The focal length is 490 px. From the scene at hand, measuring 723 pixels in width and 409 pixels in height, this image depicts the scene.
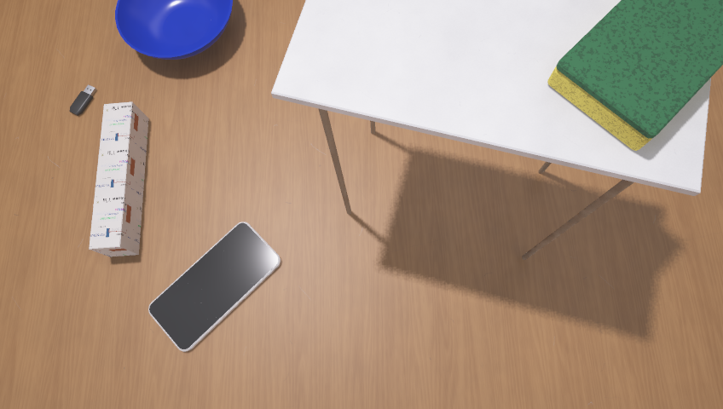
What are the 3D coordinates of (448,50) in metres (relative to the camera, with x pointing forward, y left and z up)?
(0.327, -0.057, 0.102)

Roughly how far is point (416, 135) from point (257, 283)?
0.889 feet

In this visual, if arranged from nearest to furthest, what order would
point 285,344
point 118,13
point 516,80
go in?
point 516,80 → point 285,344 → point 118,13

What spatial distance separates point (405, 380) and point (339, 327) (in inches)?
3.68

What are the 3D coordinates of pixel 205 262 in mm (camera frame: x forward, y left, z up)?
(593, 187, -69)

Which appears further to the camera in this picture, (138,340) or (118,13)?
(118,13)

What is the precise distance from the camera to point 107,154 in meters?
0.600

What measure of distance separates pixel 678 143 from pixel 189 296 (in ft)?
1.658

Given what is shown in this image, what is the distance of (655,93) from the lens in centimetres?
28.4

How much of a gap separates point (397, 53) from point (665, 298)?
0.448 m

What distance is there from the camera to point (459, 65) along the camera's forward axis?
12.74 inches

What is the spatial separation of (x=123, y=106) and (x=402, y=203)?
1.211 feet

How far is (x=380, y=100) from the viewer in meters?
0.319

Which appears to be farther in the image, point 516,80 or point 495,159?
point 495,159

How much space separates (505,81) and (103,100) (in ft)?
1.883

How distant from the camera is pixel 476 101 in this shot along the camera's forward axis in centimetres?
31.5

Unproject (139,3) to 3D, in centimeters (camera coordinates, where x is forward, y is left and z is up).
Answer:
(69.1, 31.0, 28.0)

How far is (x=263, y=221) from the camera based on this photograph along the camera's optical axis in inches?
24.14

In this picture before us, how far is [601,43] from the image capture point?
0.296 meters

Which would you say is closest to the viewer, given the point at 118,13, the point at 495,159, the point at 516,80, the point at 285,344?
the point at 516,80

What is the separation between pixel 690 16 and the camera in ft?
0.979

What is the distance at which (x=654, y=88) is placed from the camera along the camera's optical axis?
0.936 ft
